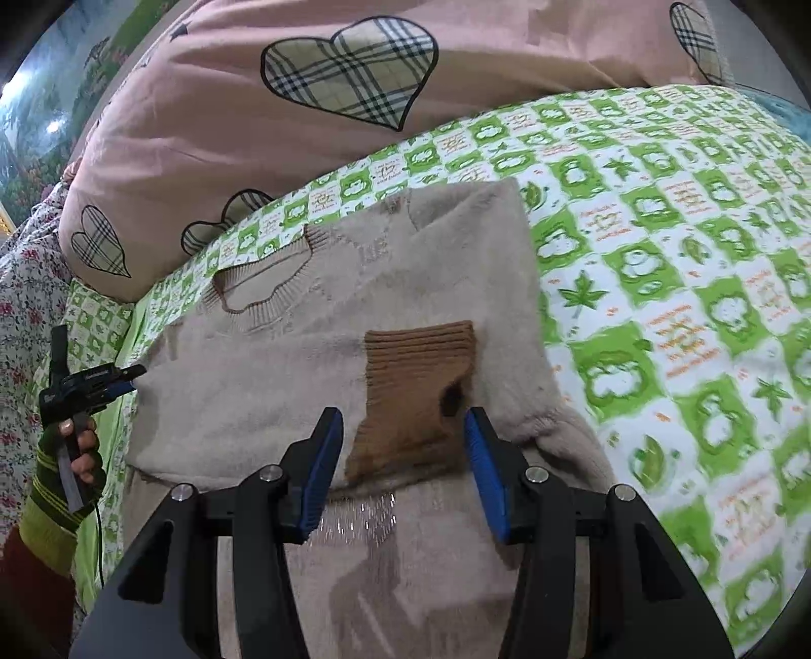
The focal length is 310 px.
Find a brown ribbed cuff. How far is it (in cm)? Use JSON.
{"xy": [421, 386], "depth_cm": 14.1}
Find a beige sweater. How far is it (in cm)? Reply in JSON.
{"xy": [355, 325], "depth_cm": 21.0}
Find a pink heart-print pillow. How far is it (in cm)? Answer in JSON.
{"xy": [304, 127], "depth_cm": 31.1}
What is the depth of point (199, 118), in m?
0.27
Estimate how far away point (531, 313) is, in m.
0.14
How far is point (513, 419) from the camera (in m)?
0.12
